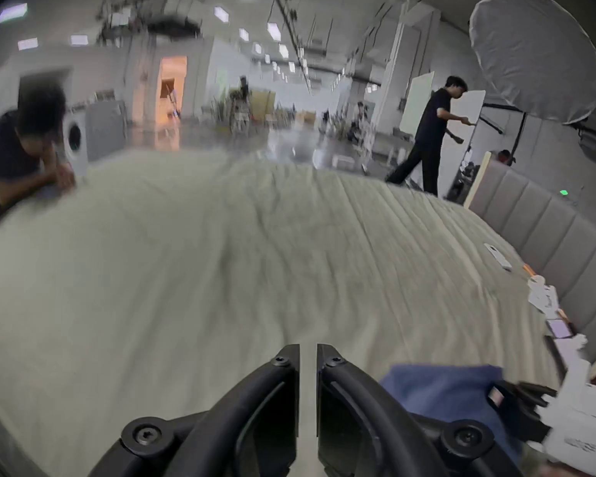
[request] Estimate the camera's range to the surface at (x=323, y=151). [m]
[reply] About 4.300 metres
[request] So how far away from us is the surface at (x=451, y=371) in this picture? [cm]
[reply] About 21.3 centimetres
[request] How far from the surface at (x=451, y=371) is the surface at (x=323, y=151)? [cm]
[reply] About 455.3 centimetres
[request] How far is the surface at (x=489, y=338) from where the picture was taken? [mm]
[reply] About 280 millimetres
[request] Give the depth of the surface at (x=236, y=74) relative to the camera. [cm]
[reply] About 567.9 centimetres
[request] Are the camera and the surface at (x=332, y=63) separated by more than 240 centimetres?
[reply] Yes
